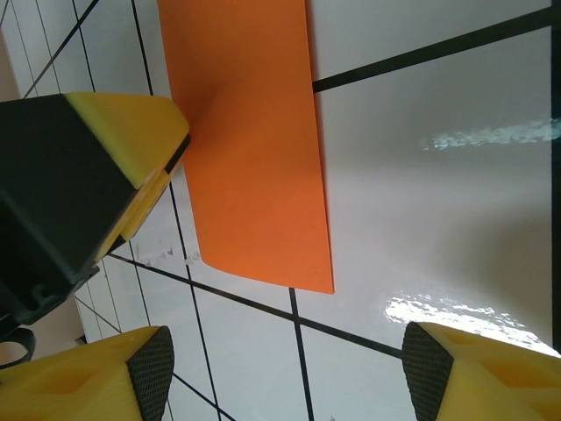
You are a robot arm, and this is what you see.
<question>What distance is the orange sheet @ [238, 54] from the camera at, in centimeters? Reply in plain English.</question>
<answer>Depth: 15.0 centimetres.</answer>
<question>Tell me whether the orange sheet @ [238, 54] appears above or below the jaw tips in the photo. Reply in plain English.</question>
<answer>In the photo, the orange sheet @ [238, 54] is above the jaw tips.</answer>
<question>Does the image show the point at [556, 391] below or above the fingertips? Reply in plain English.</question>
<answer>The point at [556, 391] appears below the fingertips in the image.</answer>
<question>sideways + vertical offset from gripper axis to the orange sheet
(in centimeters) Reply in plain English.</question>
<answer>Adjust 2.0 centimetres left and 6.7 centimetres up.</answer>
